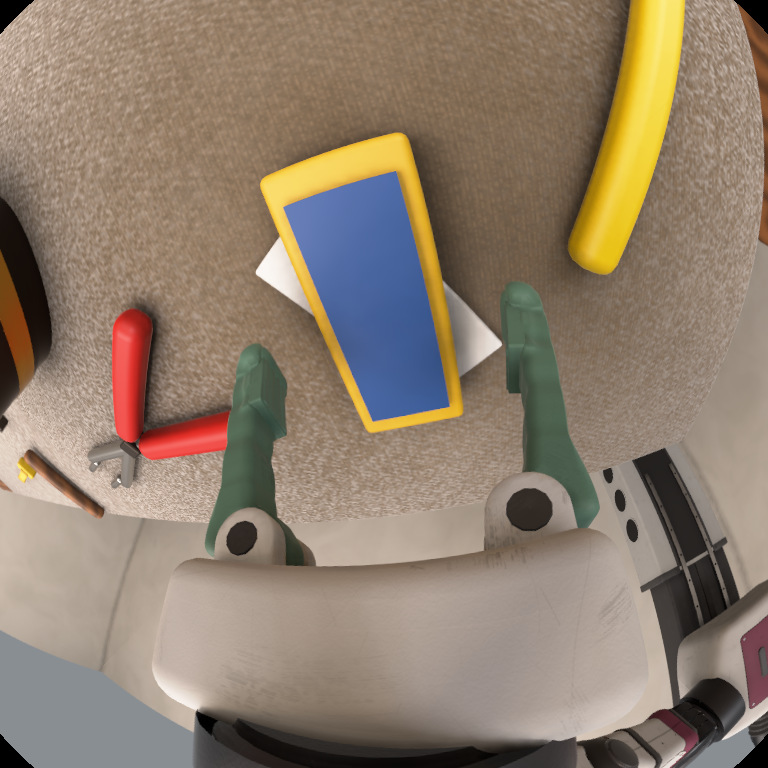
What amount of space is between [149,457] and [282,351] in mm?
173

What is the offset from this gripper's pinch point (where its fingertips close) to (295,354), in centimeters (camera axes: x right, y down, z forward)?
(-5.3, 0.3, 4.7)

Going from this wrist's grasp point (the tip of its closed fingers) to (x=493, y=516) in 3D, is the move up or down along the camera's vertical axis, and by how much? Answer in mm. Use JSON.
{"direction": "down", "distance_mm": 46}

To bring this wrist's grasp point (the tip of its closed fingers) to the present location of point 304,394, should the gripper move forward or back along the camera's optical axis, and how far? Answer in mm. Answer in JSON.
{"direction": "forward", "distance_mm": 68}

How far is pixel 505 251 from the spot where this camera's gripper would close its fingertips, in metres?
0.08

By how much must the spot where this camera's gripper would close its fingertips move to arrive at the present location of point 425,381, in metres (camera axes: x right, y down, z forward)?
(0.021, 0.019, 0.023)

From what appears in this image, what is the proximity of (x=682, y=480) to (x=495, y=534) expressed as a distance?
2.583ft

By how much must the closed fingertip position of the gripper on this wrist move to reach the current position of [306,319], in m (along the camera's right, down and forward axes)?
(-0.043, -0.015, 0.032)

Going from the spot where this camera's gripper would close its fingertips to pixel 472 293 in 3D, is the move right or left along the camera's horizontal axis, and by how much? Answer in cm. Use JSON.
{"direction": "right", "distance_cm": 4.6}

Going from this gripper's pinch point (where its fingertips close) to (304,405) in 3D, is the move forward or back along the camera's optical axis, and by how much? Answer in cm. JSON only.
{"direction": "forward", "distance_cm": 7.4}

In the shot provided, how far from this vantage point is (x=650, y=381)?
194mm

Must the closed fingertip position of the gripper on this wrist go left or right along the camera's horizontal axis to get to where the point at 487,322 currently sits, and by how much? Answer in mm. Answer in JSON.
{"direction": "right", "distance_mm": 58}

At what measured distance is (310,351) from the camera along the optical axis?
0.18 metres

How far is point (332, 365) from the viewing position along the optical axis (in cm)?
18.7

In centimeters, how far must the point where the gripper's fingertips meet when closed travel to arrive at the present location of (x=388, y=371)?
2.3

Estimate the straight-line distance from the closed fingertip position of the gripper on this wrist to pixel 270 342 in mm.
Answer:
78

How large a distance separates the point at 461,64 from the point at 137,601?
3171 mm

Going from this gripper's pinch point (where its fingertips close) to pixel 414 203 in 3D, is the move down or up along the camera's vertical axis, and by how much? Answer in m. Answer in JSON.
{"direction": "up", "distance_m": 0.048}

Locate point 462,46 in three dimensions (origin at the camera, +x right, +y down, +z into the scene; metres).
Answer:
(0.033, -0.143, 0.074)

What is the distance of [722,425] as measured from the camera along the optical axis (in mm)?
1027
